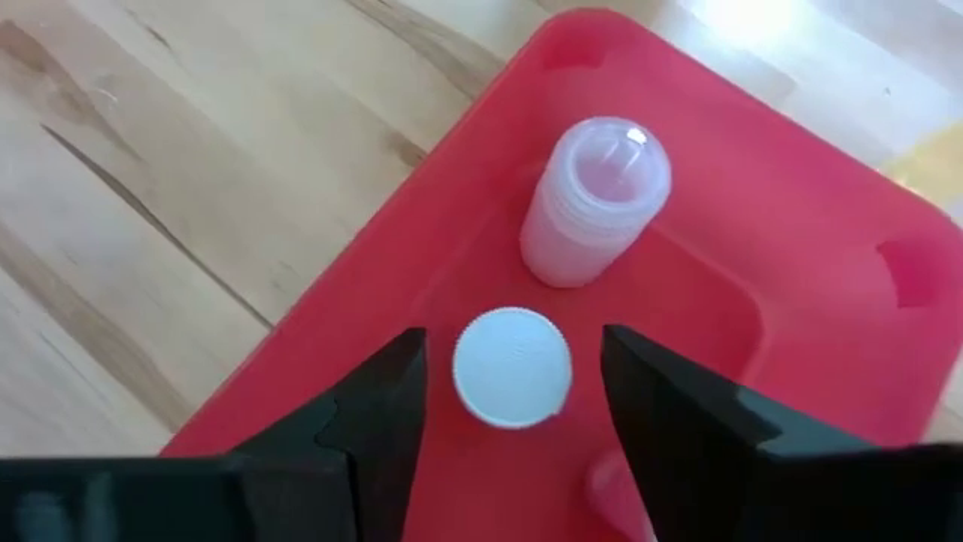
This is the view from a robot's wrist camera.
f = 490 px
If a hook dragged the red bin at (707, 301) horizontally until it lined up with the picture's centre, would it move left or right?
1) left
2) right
1) left

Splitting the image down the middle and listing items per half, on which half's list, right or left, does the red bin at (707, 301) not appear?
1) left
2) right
1) left

